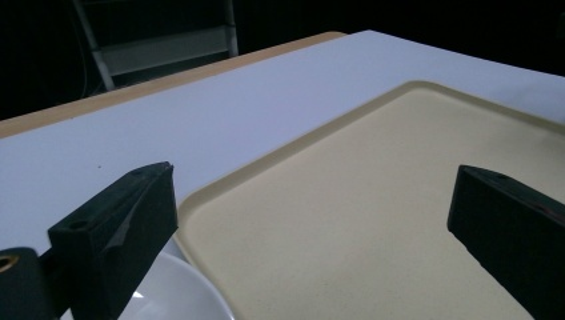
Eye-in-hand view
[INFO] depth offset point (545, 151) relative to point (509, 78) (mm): -153
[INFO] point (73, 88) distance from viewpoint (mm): 1435
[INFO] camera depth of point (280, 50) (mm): 589
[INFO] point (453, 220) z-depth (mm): 90
